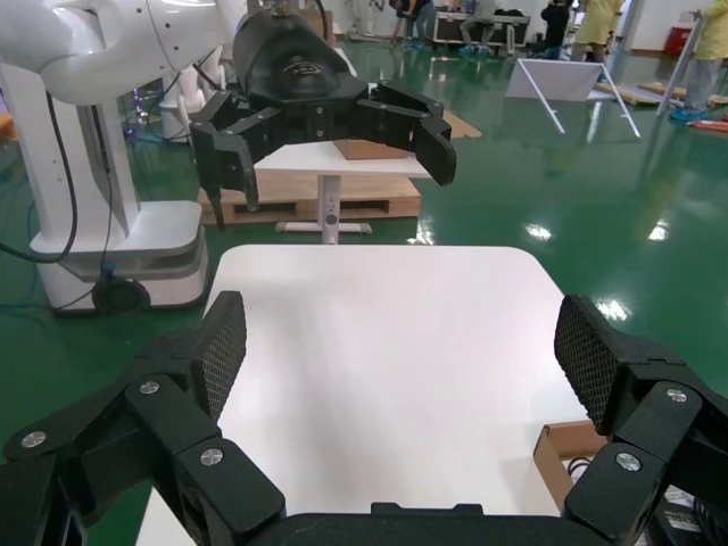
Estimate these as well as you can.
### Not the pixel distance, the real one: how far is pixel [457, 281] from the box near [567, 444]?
35.1 cm

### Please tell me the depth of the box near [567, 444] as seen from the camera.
52.3 cm

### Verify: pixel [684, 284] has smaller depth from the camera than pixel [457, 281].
no

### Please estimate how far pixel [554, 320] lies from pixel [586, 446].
24.1 cm

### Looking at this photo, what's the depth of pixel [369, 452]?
54.9 cm

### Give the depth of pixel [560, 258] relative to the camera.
238.3 cm

